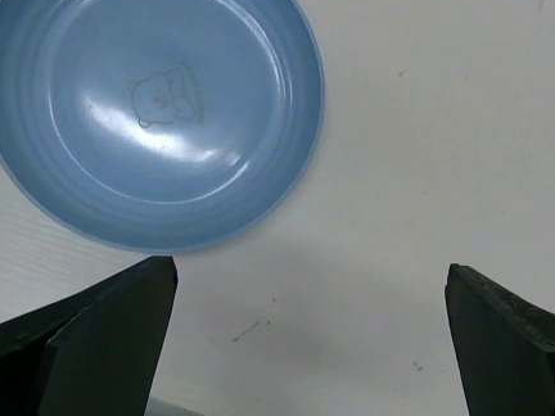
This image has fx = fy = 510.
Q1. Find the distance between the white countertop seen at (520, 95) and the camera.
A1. approx. 36.4 centimetres

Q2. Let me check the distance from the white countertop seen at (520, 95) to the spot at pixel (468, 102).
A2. approx. 4.5 centimetres

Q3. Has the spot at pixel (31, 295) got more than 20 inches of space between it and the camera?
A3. no

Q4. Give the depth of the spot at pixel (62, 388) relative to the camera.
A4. approx. 9.2 centimetres

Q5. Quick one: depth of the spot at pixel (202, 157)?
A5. approx. 33.0 centimetres

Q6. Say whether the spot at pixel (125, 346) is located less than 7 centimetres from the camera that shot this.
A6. no

